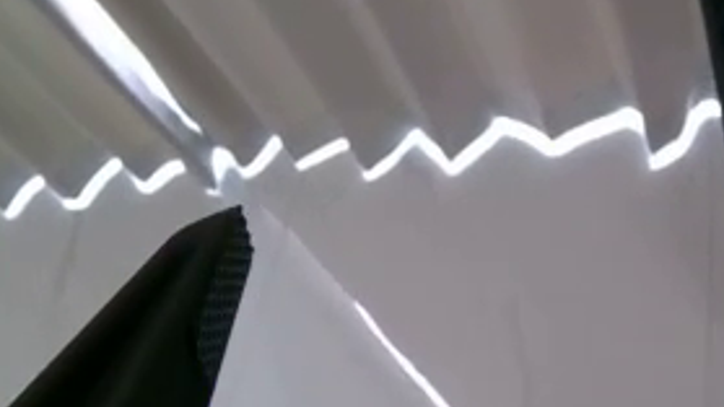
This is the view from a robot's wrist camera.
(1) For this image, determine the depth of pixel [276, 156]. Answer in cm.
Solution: 166.3 cm
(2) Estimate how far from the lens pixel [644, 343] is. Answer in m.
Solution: 1.132 m
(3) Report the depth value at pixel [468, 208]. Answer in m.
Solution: 1.401 m
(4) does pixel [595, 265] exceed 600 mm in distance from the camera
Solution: yes
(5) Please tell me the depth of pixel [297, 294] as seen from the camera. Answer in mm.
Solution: 1448 mm
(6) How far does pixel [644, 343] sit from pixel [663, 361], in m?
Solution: 0.038 m
